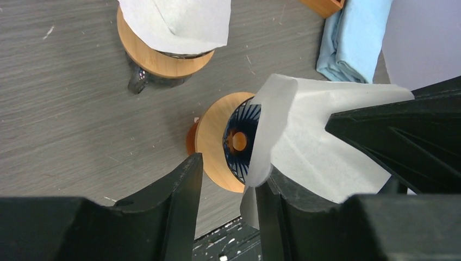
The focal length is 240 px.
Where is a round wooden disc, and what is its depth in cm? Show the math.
Pixel: (213, 120)
Opposite edges: (217, 184), (227, 95)
Size in pixels = sqrt((227 - 217)**2 + (184 - 95)**2) = 90 px
Actual size ~ 10.2 cm
Distance = focal length * actual size / size in pixels = 240 * 10.2 / 90 = 27.2 cm
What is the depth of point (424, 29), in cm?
55.0
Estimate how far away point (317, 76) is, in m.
0.50
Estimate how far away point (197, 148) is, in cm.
26.0
